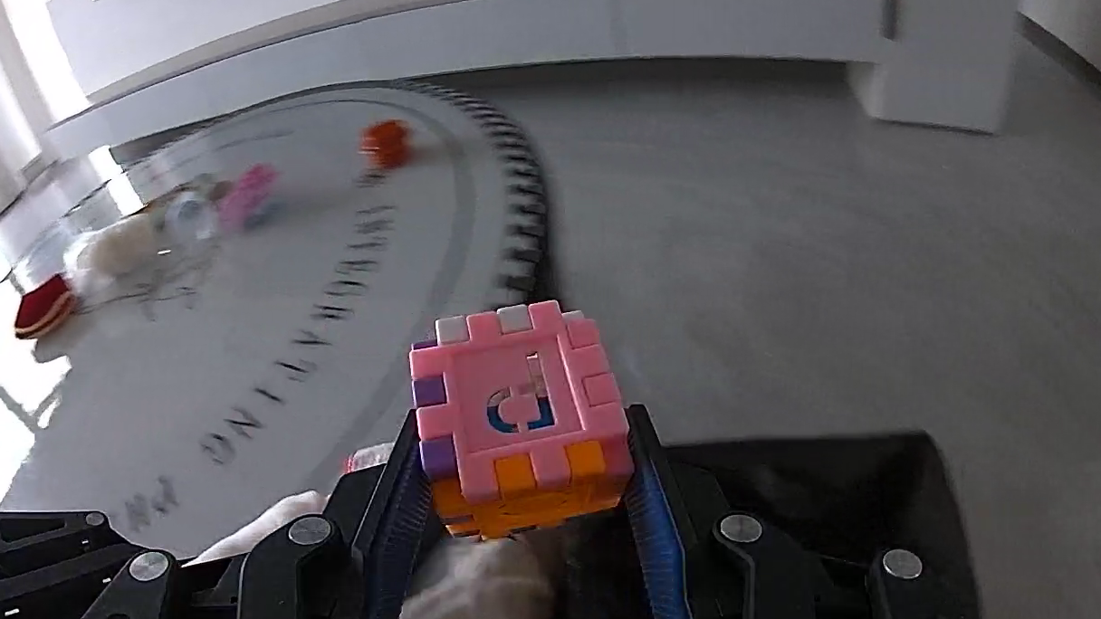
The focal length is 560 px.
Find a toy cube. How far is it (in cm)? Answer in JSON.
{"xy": [514, 389], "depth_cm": 10.8}
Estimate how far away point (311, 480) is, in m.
0.24
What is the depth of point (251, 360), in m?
0.31
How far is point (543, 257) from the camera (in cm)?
33.4
